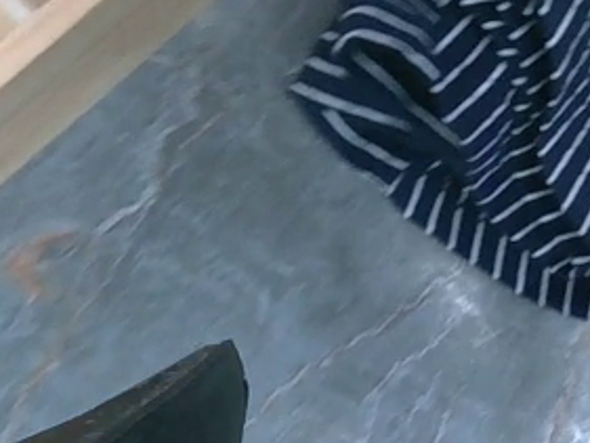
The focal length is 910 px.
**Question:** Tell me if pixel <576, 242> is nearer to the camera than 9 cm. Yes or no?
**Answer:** no

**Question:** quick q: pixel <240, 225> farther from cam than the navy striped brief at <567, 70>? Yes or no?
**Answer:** yes

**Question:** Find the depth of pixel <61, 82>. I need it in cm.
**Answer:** Close to 20.2 cm.

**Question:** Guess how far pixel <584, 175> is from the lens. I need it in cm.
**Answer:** Somewhere near 19.9 cm.

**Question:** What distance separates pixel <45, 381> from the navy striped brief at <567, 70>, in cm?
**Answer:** Around 14.0 cm, point to point.

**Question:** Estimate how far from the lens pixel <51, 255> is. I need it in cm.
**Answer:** 22.9 cm.

